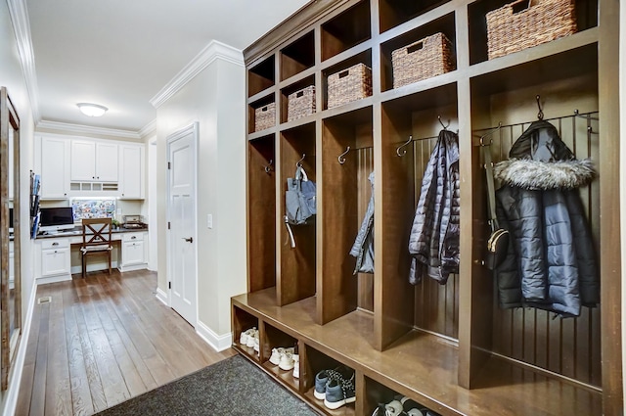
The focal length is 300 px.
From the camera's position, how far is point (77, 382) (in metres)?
2.16

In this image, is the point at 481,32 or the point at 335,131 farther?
the point at 335,131

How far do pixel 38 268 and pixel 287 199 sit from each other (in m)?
4.78

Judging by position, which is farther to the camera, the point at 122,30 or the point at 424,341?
the point at 122,30

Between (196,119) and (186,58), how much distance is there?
1.90 feet

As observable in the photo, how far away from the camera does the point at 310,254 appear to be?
2.69 metres

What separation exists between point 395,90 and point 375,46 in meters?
0.32

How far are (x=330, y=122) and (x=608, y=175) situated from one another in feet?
4.87

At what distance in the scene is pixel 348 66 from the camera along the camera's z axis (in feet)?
6.91

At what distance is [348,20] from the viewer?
2.04 m

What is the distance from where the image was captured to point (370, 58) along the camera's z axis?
6.59 ft

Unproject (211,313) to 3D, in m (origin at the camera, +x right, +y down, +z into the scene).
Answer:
(-0.94, 0.98, 2.75)

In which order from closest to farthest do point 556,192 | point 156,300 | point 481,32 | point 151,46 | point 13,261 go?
point 556,192, point 481,32, point 13,261, point 151,46, point 156,300

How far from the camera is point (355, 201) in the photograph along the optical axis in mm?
2320

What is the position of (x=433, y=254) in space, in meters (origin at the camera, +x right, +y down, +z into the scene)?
(0.67, 0.26, 1.65)

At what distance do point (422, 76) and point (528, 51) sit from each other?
0.48 metres

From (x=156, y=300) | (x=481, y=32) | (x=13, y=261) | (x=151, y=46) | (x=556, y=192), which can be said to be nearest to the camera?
(x=556, y=192)

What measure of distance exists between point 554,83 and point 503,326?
1.30 m

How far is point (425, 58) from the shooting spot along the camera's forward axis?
5.23ft

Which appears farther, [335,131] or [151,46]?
[151,46]

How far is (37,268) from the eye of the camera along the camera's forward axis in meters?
4.62

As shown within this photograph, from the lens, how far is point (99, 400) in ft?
6.40

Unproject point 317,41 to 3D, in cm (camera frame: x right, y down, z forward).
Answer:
(3, -117, 208)
